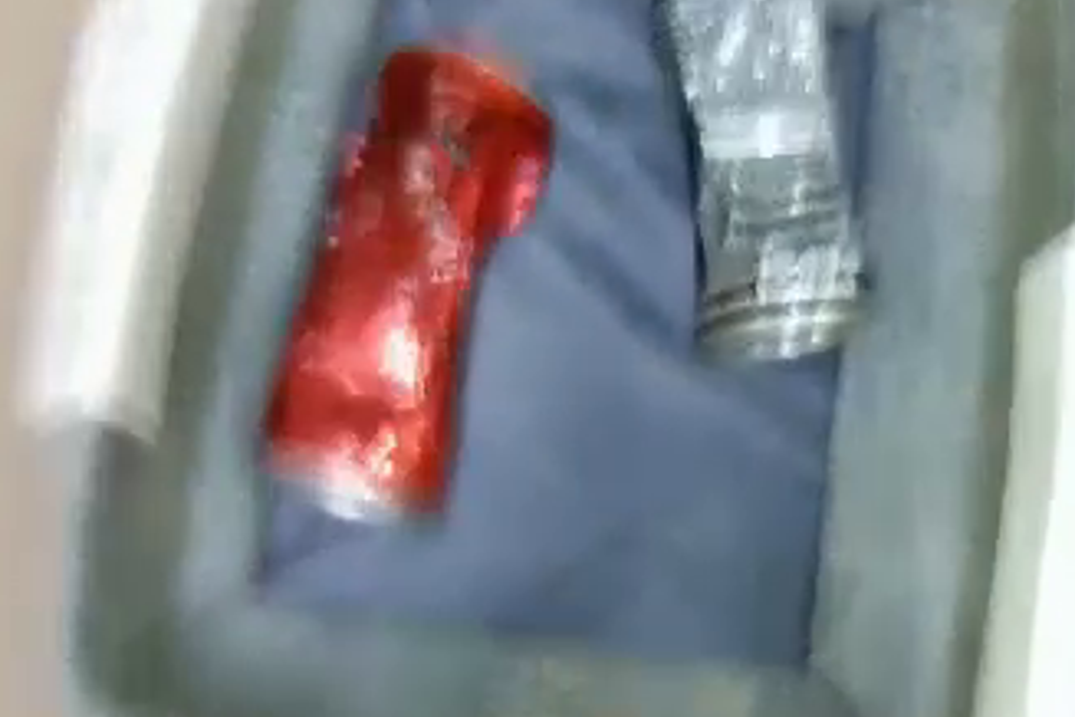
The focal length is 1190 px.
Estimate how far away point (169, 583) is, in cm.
29.4
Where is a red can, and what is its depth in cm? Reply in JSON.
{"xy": [402, 281], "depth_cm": 29.2}
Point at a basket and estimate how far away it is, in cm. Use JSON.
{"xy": [580, 715], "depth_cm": 31.6}
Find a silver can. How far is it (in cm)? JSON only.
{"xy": [770, 156], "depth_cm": 32.9}
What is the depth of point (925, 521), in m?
0.340
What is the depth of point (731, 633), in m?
0.341
